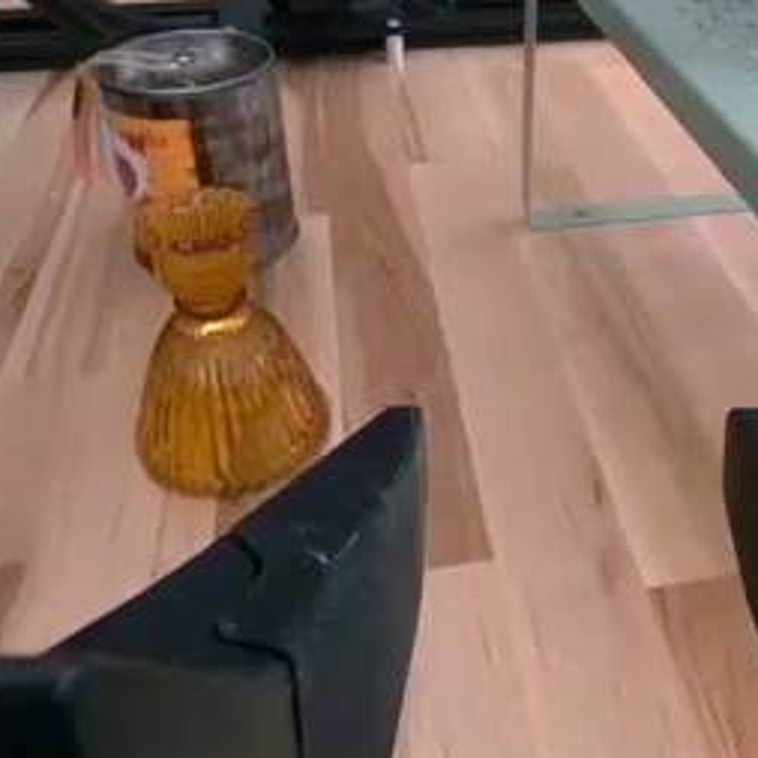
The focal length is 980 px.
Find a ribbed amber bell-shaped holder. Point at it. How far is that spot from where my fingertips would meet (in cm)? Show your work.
Where the fingertips would meet: pixel (599, 449), depth ≈ 10.9 cm
Ribbed amber bell-shaped holder: pixel (232, 423), depth ≈ 33.0 cm
Forward = object depth - fingertip depth = 33.0 - 10.9 = 22.1 cm
Right of the fingertips ≈ -10.3 cm
Down from the fingertips ≈ 2.9 cm
Straight-line distance = sqrt(forward^2 + right^2 + down^2) = sqrt(22.1^2 + (-10.3)^2 + 2.9^2) = 24.6 cm
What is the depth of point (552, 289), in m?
0.440
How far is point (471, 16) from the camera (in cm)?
70.8
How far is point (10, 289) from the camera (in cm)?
43.4
